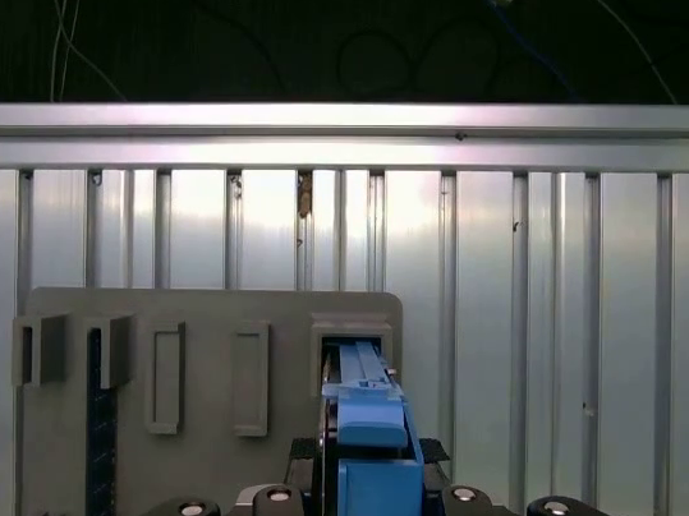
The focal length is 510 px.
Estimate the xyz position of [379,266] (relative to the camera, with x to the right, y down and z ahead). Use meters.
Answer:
(0.019, 0.005, 0.283)

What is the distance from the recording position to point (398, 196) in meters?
0.283

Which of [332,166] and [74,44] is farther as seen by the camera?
[74,44]

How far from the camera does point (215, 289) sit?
272 mm

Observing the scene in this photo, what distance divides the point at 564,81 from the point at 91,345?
1117 millimetres

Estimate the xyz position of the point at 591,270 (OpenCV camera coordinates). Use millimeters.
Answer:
(137, 7, 284)

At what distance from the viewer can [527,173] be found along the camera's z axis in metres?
0.286

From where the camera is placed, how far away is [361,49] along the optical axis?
3.592 ft

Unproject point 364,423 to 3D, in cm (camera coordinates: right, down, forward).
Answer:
(0.5, 4.3, 13.2)

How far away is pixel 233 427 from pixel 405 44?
1.015m

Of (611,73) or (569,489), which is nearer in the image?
(569,489)

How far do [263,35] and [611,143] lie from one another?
0.972 m

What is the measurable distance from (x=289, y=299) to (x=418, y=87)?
36.46 inches

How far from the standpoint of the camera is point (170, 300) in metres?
0.271

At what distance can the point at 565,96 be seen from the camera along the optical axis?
3.583 ft

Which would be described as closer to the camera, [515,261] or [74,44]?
[515,261]

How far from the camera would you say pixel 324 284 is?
0.919 ft

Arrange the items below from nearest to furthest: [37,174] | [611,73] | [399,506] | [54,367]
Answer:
[399,506] → [54,367] → [37,174] → [611,73]

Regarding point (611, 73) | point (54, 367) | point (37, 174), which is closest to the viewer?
point (54, 367)

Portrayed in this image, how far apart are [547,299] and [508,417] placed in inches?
2.69

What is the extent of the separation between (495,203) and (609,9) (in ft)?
3.527

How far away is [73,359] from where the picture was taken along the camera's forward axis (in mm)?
268

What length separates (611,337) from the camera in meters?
0.281
